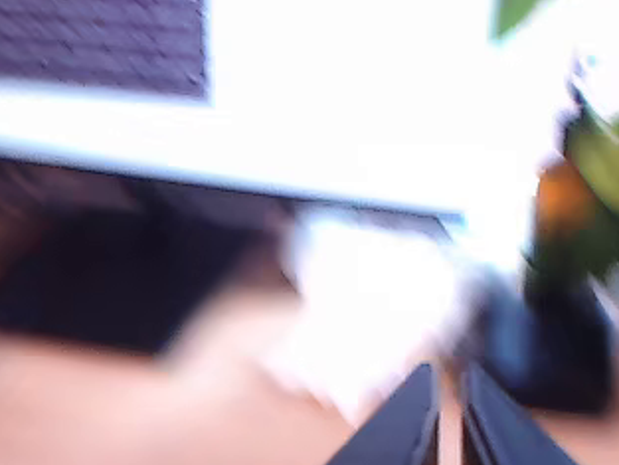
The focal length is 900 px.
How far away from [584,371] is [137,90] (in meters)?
0.311

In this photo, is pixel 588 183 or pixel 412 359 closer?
pixel 588 183

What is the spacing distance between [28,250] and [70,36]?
220 mm

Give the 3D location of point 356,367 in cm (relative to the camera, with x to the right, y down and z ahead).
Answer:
(2.9, 8.1, 54.6)

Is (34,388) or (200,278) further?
(200,278)

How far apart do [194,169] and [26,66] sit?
0.385 ft

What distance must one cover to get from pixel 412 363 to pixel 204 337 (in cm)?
14.4

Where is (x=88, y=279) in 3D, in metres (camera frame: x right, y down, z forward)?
(-0.156, 0.033, 0.674)

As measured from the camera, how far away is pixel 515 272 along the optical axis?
609 mm

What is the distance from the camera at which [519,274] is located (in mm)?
602

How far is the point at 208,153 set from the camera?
1.792ft

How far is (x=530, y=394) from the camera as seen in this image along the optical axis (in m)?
0.519

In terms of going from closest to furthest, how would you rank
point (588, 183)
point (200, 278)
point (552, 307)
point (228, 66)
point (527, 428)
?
point (527, 428), point (588, 183), point (228, 66), point (552, 307), point (200, 278)

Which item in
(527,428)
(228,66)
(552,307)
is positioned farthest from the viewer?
(552,307)

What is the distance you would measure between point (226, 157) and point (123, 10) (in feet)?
0.327

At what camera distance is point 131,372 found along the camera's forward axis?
589mm

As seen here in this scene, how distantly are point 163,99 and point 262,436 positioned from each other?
0.668ft

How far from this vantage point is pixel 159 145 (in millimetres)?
557

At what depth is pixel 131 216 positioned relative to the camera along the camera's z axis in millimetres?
744

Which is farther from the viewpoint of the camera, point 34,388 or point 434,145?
point 34,388

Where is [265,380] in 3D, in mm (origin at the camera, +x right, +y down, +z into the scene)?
(-26, 92, 570)

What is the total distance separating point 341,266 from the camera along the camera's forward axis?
1.902 feet

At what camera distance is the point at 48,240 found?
72.4 cm
